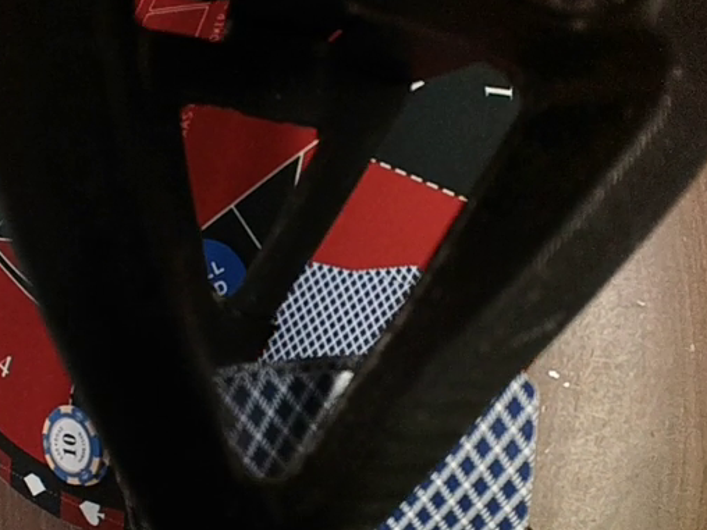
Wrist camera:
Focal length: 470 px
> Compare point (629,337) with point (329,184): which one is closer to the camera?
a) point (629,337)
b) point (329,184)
b)
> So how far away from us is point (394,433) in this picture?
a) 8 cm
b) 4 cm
b)
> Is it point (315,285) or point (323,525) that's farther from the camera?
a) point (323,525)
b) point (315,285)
b)
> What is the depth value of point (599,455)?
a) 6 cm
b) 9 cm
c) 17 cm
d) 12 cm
c)
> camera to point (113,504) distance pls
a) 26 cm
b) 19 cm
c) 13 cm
b)
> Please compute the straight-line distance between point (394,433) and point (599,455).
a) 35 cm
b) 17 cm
b)
